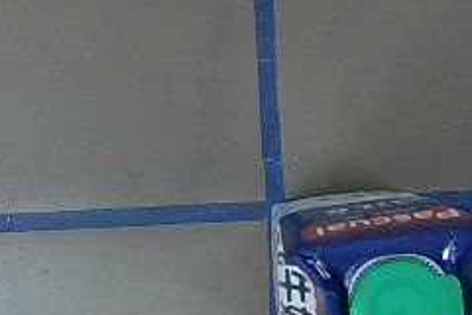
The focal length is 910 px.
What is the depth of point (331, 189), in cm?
48.2
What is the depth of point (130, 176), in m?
0.48
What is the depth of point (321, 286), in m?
0.30
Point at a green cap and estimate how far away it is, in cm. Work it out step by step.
Location: (404, 304)
Edges: (351, 306), (463, 306)
Size in the image = 463 - 351 = 112 px
Physical size ≈ 3.6 cm
Depth = focal length · physical size / size in the image = 910 · 3.6 / 112 = 29.2 cm
